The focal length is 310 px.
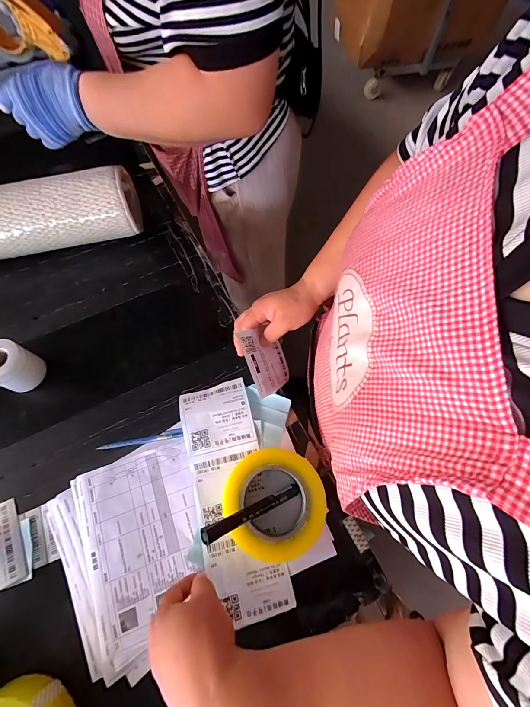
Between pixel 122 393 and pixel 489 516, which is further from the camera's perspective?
pixel 122 393

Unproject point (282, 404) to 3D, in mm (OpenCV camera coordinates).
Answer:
(25, 76, 463)

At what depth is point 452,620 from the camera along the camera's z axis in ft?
0.93

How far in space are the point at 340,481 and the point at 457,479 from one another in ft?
0.39

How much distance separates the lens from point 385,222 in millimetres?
268

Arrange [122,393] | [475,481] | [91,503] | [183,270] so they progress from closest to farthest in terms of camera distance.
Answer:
[475,481] < [91,503] < [122,393] < [183,270]

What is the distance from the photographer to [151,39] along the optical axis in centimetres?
42.6

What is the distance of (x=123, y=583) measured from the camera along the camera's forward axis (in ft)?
1.23

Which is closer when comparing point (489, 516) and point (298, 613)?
point (489, 516)

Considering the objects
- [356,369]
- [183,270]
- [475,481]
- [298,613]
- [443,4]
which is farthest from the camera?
[443,4]

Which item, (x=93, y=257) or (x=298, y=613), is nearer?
(x=298, y=613)

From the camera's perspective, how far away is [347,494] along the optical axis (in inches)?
9.99

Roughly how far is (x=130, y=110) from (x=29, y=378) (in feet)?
1.31

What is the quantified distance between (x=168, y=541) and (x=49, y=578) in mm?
150

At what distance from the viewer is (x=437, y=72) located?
1943 mm

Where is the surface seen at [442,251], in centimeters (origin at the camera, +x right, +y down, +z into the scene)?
(12.1, -7.0, 21.5)

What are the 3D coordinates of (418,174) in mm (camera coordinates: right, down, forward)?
(122, -143, 250)

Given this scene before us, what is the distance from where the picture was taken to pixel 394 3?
167.7cm

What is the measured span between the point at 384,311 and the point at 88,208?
0.51 meters

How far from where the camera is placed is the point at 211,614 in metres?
0.29

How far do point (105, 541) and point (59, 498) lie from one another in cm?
8.7

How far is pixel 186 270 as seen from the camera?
56.7 centimetres

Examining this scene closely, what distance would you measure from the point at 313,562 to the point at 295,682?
0.15 meters
